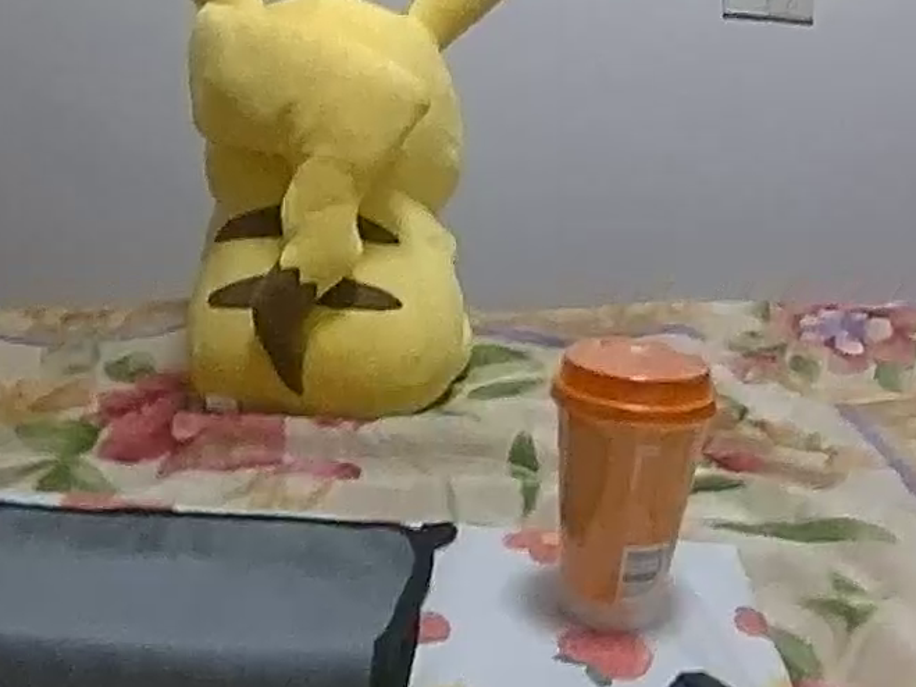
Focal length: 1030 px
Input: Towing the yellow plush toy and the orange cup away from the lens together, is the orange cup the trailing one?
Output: yes
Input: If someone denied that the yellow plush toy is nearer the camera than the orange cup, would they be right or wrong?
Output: right
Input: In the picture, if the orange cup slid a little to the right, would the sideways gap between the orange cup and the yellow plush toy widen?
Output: yes
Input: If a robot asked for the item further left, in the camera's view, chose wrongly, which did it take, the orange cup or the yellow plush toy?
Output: the orange cup
